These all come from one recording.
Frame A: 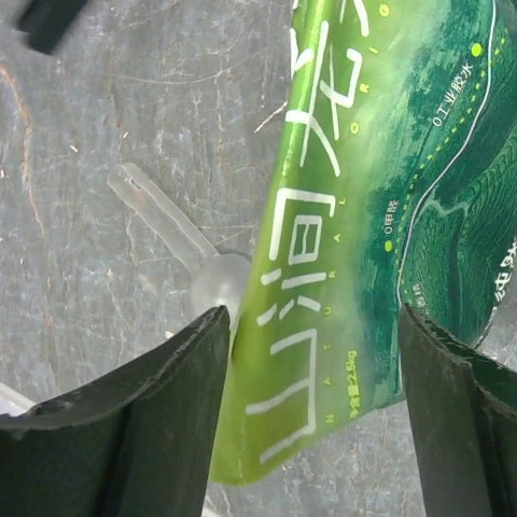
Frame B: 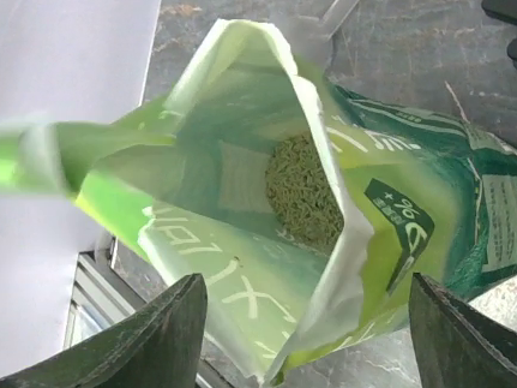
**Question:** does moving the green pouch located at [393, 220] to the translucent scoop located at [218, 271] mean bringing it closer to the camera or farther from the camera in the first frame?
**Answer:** farther

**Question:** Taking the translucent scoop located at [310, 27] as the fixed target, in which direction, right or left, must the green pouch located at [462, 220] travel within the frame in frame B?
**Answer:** left

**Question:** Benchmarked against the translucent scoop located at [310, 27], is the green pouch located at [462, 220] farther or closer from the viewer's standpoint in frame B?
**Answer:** closer

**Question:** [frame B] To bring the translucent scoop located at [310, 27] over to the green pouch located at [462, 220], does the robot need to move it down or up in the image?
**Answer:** down

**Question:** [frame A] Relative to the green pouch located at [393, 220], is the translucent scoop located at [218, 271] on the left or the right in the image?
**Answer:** left

